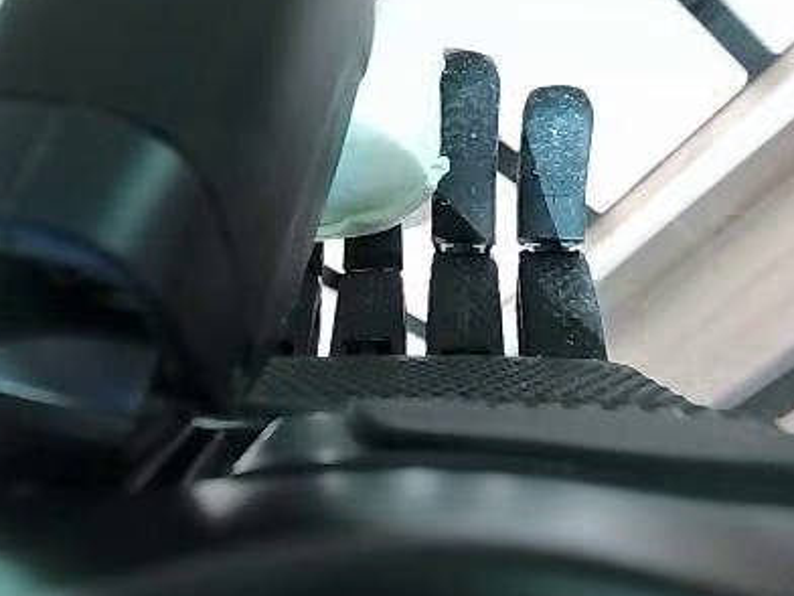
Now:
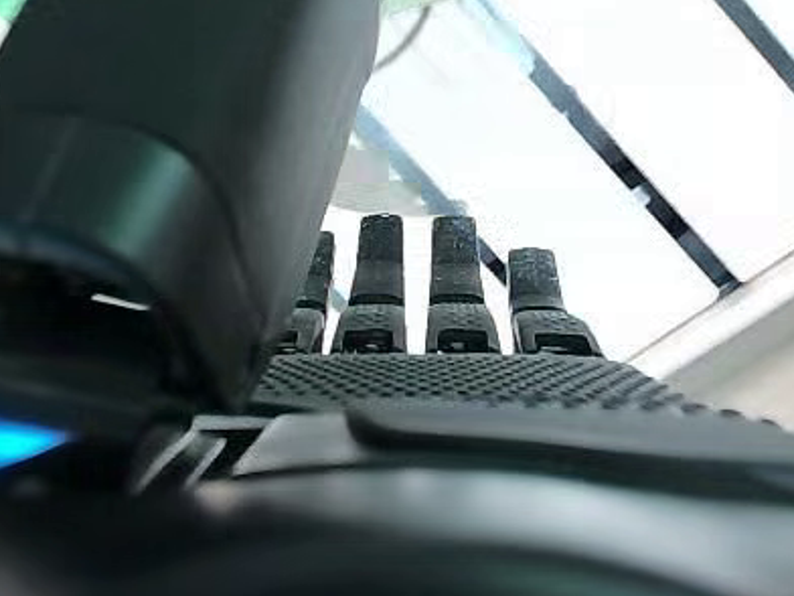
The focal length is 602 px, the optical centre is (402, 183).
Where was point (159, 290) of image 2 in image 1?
on the gripper
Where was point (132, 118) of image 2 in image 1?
on the gripper
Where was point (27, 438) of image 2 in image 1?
moved
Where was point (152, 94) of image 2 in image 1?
on the gripper
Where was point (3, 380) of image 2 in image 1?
on the gripper
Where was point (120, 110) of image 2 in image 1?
on the gripper
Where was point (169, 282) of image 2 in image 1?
on the gripper
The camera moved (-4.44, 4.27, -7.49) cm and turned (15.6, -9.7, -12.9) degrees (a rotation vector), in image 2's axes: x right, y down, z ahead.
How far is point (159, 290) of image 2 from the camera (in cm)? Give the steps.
Match in image 1: it moves with the camera, so can't triangulate
Estimated depth ≈ 4.9 cm
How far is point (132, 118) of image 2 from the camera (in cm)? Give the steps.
Match in image 1: it moves with the camera, so can't triangulate
Estimated depth ≈ 5.3 cm
